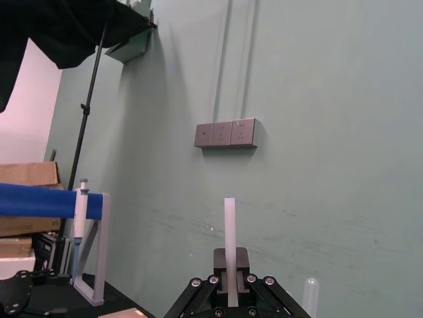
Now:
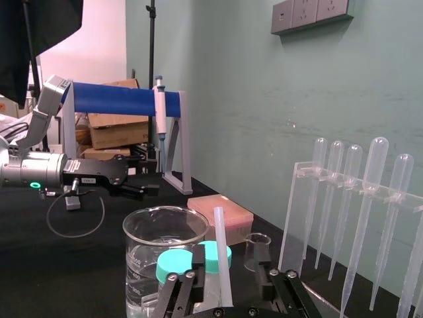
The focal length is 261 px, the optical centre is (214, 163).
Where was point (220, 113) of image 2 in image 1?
[143, 208]
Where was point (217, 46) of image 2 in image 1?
[146, 146]
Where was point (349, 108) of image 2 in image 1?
[257, 218]
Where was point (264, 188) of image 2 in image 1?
[182, 290]
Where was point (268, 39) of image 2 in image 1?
[192, 150]
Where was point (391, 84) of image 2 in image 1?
[286, 202]
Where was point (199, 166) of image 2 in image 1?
[115, 262]
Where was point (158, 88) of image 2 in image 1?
[82, 191]
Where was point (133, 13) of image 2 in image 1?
[65, 99]
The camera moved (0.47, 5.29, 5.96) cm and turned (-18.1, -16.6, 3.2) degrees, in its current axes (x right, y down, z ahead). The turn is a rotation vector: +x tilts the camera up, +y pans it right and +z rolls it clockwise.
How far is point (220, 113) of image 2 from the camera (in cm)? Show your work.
Match in image 1: (143, 208)
Lens distortion: small
With the camera's turn undone = (143, 208) rotated by (18.1, 16.6, -3.2) degrees = (221, 126)
Shift in y = 126 − 113 = 13 px
Pixels from centre = 126 − 163 = -37 px
Depth = (focal length × move down − pixels from centre × move ahead) ÷ shift = (261 × 5.29 − (-37) × 5.96) ÷ 13 = (1380.69 − (-220.52)) ÷ 13 = 1601.21 ÷ 13 = 123.2 cm
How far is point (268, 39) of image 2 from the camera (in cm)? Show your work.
Match in image 1: (192, 150)
Lens distortion: small
With the camera's turn undone = (192, 150) rotated by (18.1, 16.6, -3.2) degrees = (267, 61)
Shift in y = 61 − 39 = 22 px
Pixels from centre = 61 − 163 = -102 px
Depth = (focal length × move down − pixels from centre × move ahead) ÷ shift = (261 × 5.29 − (-102) × 5.96) ÷ 22 = (1380.69 − (-607.92)) ÷ 22 = 1988.61 ÷ 22 = 90.4 cm
